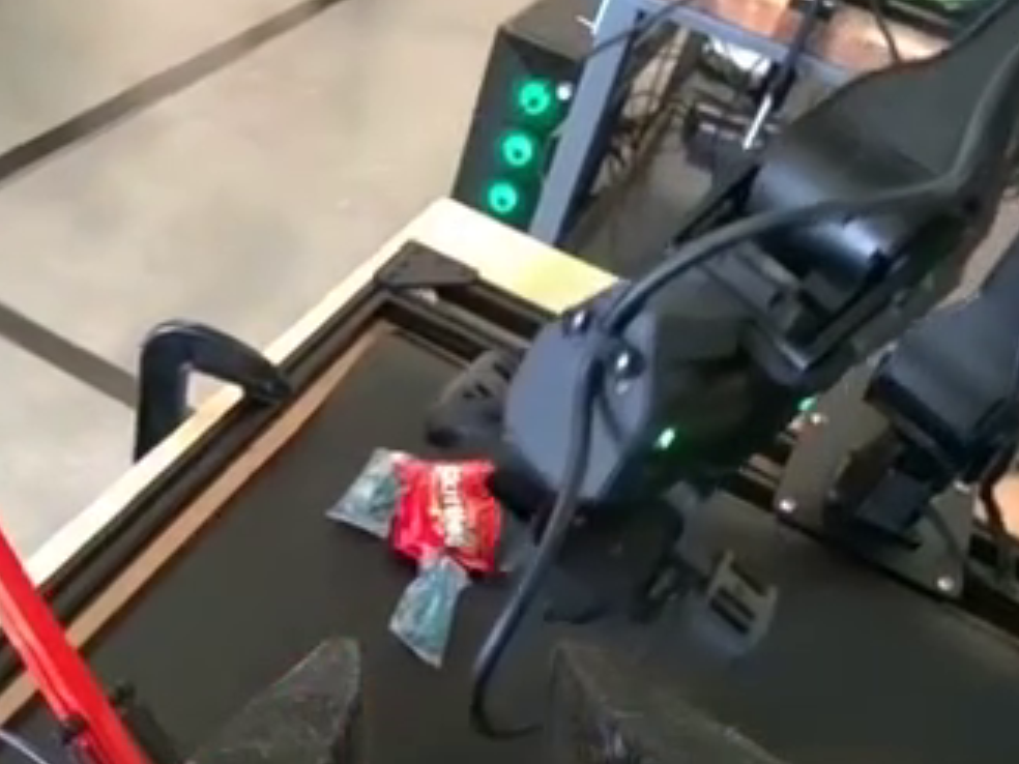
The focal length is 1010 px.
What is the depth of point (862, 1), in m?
1.411
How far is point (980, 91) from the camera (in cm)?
33.1
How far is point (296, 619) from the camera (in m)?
0.548
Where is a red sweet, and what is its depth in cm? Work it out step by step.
Position in the image: (448, 510)
Edges: (399, 507), (501, 521)
Size in pixels = sqrt((501 - 399)**2 + (521 - 507)**2) = 103 px
Physical size ~ 6.2 cm
Depth = focal length * physical size / size in pixels = 1010 * 6.2 / 103 = 60.8 cm
